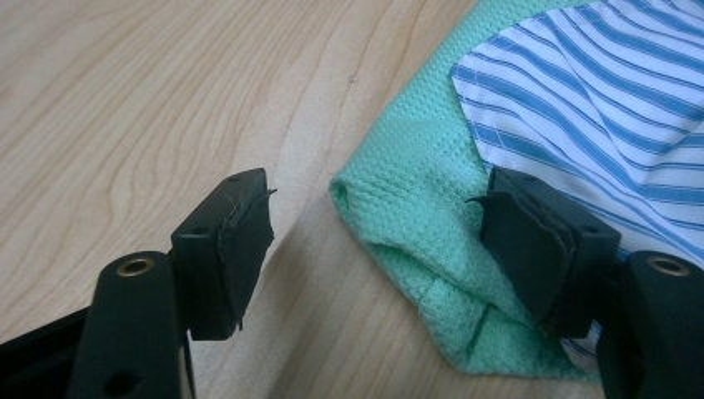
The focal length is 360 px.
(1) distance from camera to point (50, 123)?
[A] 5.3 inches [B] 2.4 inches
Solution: A
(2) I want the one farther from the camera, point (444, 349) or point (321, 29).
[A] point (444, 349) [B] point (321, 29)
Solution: B
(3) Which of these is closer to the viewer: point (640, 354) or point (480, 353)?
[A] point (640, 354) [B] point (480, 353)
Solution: A
